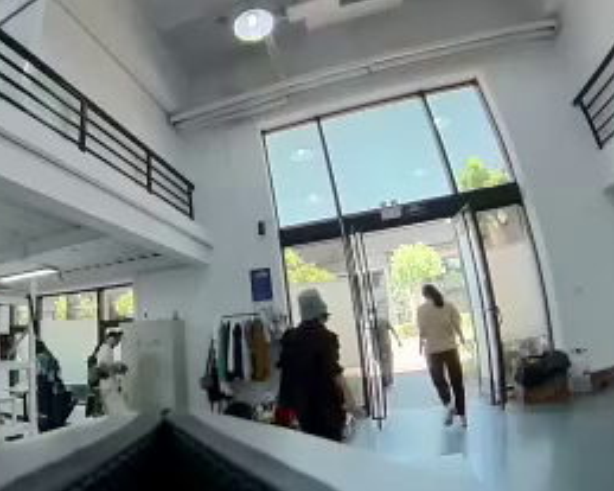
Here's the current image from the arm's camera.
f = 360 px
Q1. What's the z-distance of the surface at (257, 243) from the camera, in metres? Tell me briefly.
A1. Roughly 4.95 m.

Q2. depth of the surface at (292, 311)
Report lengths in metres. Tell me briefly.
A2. 5.01 m or so.

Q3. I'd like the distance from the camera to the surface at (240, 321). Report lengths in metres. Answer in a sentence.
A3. The depth is 4.48 m.

